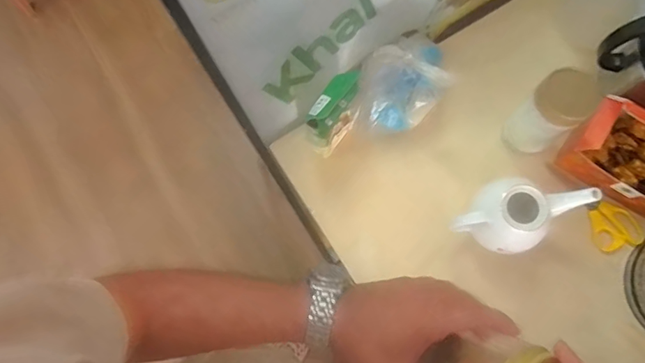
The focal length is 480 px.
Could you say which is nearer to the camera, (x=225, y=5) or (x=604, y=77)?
(x=225, y=5)

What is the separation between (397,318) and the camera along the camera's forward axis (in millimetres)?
402

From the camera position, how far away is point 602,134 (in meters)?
0.604

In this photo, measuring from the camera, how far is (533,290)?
2.187 feet

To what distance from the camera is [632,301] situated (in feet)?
2.044

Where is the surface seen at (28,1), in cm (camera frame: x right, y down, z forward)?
(-94.6, -57.9, 155.3)

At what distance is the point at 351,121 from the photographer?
674 mm

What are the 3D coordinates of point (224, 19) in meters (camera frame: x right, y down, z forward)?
(-0.106, -0.176, 0.517)

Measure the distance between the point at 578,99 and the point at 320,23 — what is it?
333mm

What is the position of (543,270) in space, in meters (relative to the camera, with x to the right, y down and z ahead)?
(0.312, 0.126, 0.664)

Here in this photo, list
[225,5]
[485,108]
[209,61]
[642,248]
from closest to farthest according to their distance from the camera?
[225,5], [209,61], [642,248], [485,108]

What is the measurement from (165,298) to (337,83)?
12.76 inches

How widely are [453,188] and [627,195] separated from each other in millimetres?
220

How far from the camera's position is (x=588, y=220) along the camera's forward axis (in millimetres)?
655

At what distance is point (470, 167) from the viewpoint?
0.678 m

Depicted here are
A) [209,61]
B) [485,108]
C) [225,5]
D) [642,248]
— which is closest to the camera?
[225,5]

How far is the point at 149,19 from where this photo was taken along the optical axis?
1510mm

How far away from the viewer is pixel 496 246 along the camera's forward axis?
1.919 ft

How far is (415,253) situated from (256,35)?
0.349m

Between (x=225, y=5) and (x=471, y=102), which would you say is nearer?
(x=225, y=5)

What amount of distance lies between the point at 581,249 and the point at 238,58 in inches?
20.76

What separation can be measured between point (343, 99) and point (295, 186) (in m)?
0.158
